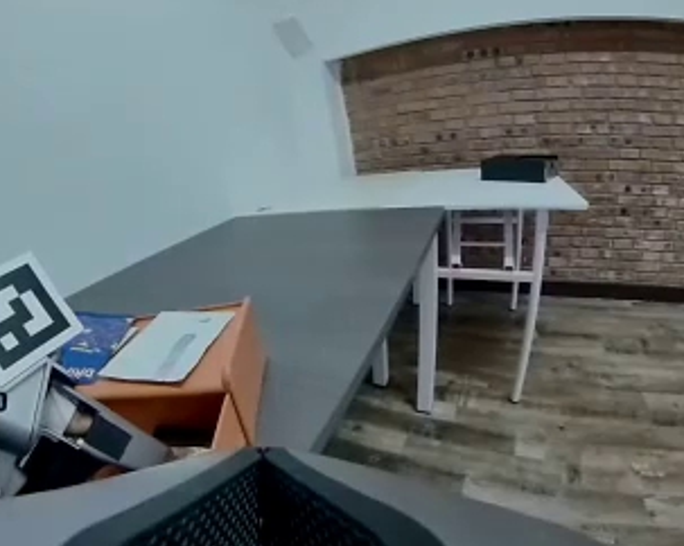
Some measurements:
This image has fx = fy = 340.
Which is closer to where the photo was taken from, the point at [531, 285] or the point at [39, 391]?
A) the point at [531, 285]
B) the point at [39, 391]
B

Is the point at [281, 197] out past 200 centimeters from the camera?
A) Yes
B) No
B

Between the point at [39, 391] and the point at [531, 285], what's the distance?
A) 194.7 centimeters
B) 114.0 centimeters
B

Which sits further from the lens, the point at [357, 37] or the point at [202, 93]?
A) the point at [357, 37]
B) the point at [202, 93]
A

